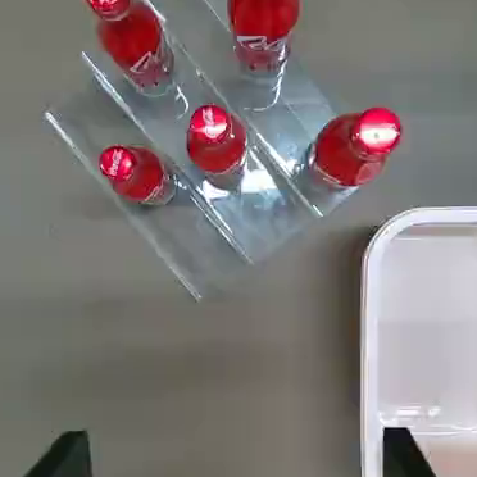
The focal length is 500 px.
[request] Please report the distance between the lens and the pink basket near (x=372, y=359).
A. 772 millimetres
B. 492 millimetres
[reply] B
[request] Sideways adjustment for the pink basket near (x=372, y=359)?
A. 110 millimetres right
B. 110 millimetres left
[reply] A
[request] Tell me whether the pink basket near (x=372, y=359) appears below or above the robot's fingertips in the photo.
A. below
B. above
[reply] B
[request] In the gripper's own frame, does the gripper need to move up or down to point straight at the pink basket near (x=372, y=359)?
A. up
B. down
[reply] B
